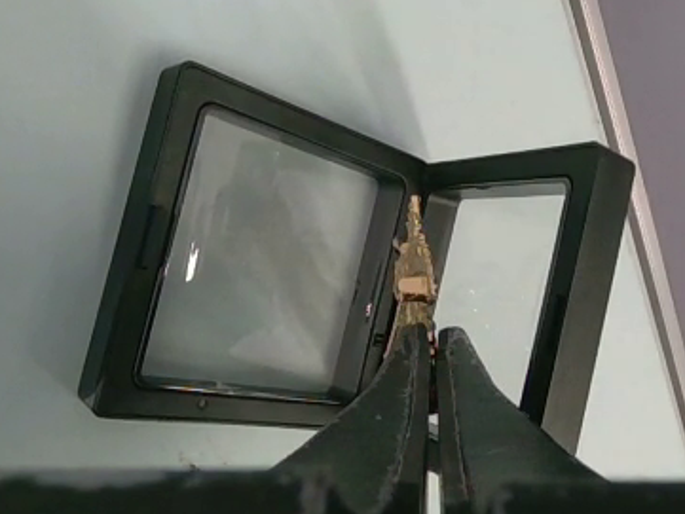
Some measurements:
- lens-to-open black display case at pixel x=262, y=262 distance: 17.0 cm.
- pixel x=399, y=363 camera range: 11.9 cm.
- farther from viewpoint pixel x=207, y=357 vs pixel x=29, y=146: Pixel x=207, y=357.
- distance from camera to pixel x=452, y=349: 12.5 cm.
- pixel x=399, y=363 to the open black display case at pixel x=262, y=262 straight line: 6.0 cm.
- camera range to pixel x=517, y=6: 22.2 cm.
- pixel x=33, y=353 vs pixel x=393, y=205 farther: Pixel x=393, y=205.
